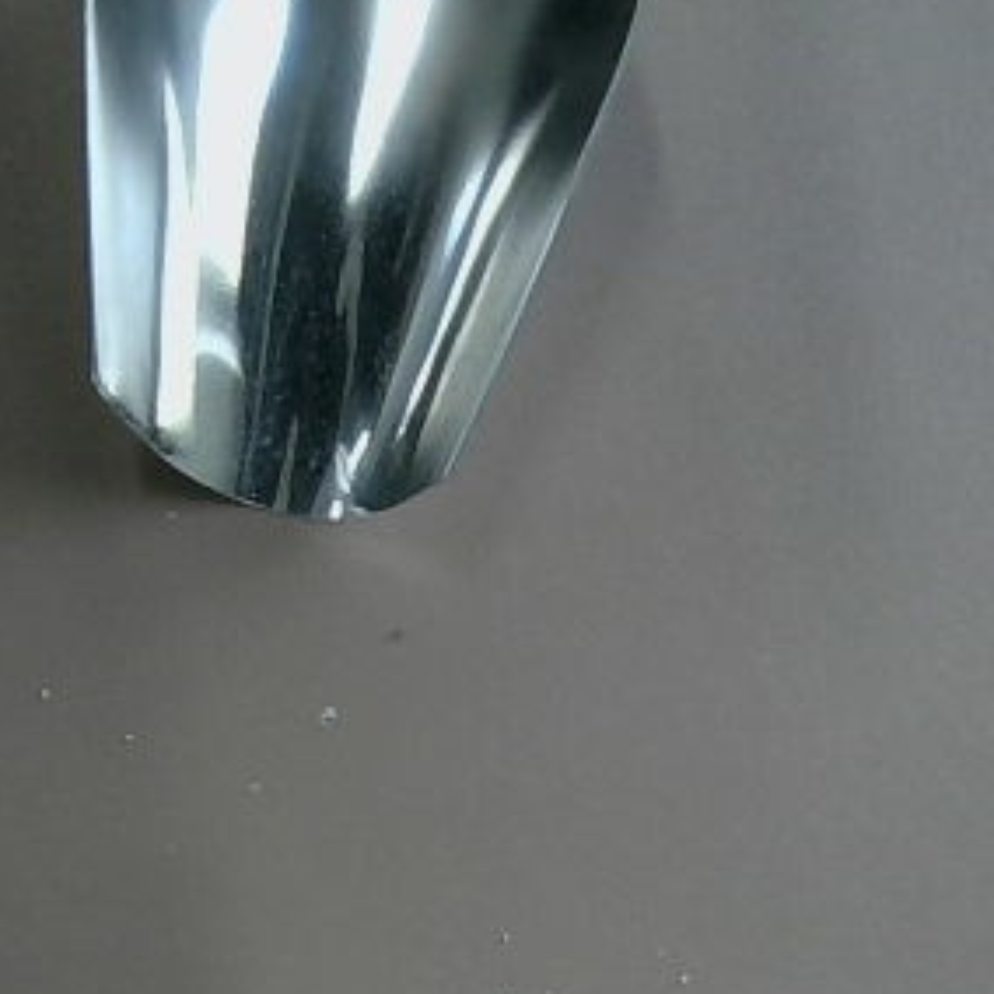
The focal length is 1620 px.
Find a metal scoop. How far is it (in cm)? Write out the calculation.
Position in the image: (351, 187)
Edges: (85, 206), (565, 206)
Apparent size = 565 - 85 = 480 px
Physical size ≈ 8.7 cm
Depth = focal length * physical size / apparent size = 1620 * 8.7 / 480 = 29.4 cm
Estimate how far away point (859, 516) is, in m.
0.322
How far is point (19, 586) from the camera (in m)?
0.321
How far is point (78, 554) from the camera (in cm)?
32.1
